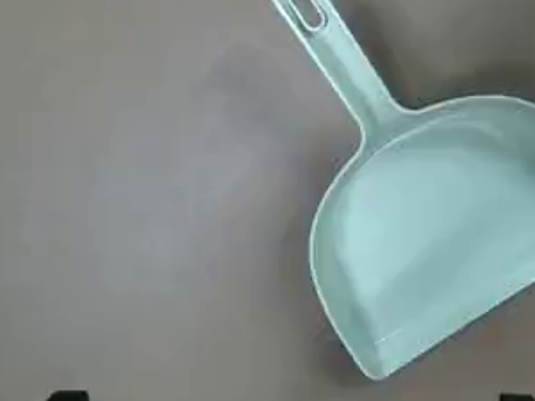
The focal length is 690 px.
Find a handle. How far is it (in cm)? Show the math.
Position in the image: (302, 0)
Endpoints: (313, 57), (350, 33)
Apparent span = √((350 - 313)² + (57 - 33)²) = 44 px
True span ≈ 3.0 cm
Depth = focal length × true span / apparent span = 690 × 3.0 / 44 = 47.0 cm
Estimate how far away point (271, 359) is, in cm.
54.7
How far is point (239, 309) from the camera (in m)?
0.542
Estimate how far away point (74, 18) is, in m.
0.517
